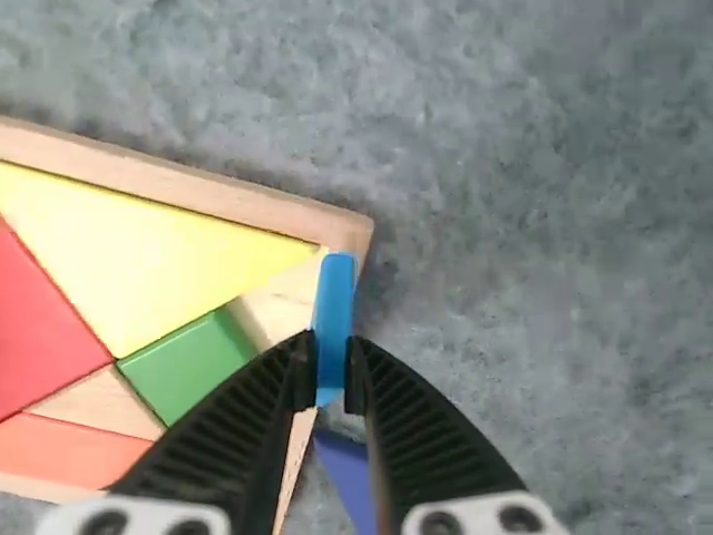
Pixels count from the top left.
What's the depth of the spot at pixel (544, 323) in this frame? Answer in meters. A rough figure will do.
The depth is 0.16 m.
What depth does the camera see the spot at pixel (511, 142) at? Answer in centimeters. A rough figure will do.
That's 14 cm.
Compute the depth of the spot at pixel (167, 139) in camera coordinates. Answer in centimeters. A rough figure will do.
I'd estimate 14 cm.
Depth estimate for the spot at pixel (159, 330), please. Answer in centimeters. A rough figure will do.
It's roughly 15 cm from the lens.
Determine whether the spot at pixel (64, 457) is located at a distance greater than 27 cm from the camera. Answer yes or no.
No
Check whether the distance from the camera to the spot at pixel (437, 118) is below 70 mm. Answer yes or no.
No
